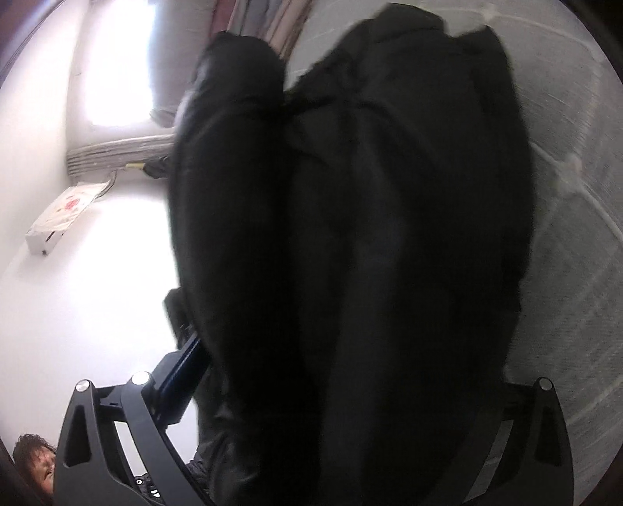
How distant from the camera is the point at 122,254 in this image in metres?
1.289

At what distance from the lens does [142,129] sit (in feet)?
5.093

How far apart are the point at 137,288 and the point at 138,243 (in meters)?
0.437

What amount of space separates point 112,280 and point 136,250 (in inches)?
12.64

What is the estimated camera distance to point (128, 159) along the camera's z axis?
5.632 ft

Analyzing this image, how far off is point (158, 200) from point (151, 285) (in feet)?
3.198

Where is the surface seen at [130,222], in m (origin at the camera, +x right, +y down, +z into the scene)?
(-1.486, -0.317, 1.513)

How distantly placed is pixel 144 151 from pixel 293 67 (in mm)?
2137

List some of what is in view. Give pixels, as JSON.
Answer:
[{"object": "jacket", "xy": [389, 234]}]

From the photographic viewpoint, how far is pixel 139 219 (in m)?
1.566

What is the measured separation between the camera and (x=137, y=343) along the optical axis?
93.4 cm

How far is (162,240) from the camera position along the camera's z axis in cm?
151.9

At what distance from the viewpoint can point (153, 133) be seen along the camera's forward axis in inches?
63.81

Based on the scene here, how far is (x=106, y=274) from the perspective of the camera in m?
1.119

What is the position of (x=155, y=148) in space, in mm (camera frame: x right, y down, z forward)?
(-1503, -1077, 1734)
